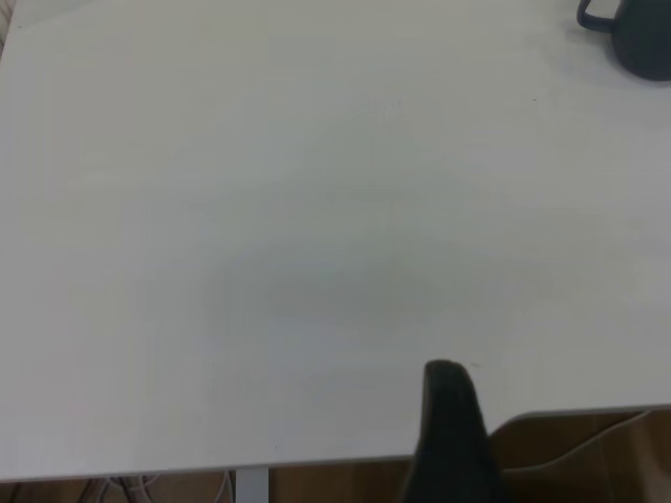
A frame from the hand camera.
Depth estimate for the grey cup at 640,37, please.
0.541 m
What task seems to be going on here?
It isn't clear, since the gripper is just over the table's edge and isn't visibly holding anything.
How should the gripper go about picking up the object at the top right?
Move over to the mug first, then grip it gently by its handle or rim and keep it upright in case there's something in it.
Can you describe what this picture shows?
A mostly bare white tabletop is seen from above, with part of a dark mug at the top right, a dark gripper finger at the bottom, and a brown floor with some cables below the table's edge.
